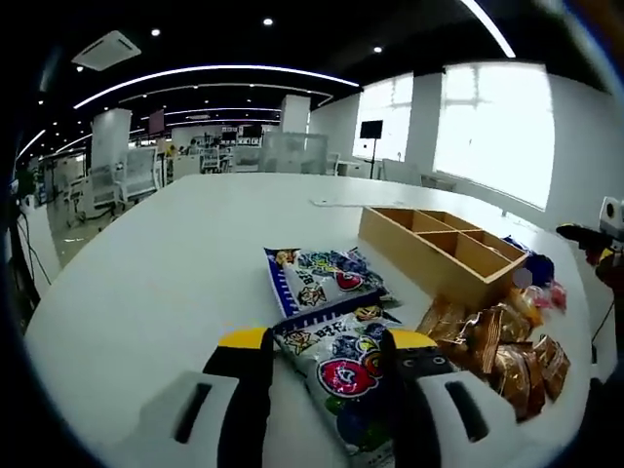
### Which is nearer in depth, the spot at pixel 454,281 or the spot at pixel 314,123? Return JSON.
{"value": "spot at pixel 454,281"}

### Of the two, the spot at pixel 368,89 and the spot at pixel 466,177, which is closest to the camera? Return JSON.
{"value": "spot at pixel 466,177"}

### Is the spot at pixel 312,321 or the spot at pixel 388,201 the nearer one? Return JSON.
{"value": "spot at pixel 312,321"}

